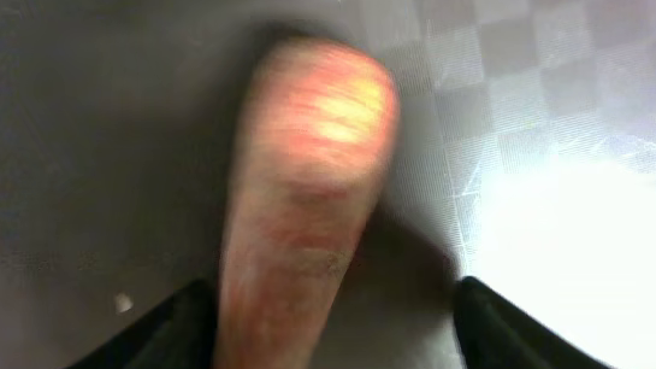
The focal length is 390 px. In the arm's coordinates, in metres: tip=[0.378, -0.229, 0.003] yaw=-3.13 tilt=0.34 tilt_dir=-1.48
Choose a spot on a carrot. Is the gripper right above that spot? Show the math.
Carrot: at (315, 139)
Where the gripper would land: (326, 298)
Offset right in the image ≈ -0.002 m
Offset up in the image ≈ 0.039 m
Image right, in the arm's axes = (cos(yaw), sin(yaw)) = (cos(-3.13), sin(-3.13)) = (-1.000, -0.012)
Image up, in the arm's axes = (-sin(yaw), cos(yaw)) = (0.012, -1.000)
Move = offset right × image right + offset up × image up = -0.002 × (-1.000, -0.012) + 0.039 × (0.012, -1.000) = (0.002, -0.039) m
Goal = tip + move = (0.378, -0.229) + (0.002, -0.039) = (0.380, -0.268) m
Length of the move = √(0.002² + (-0.039)²) = 0.039 m
Lined up (within 0.02 m)? 0.039 ≥ 0.02, so no
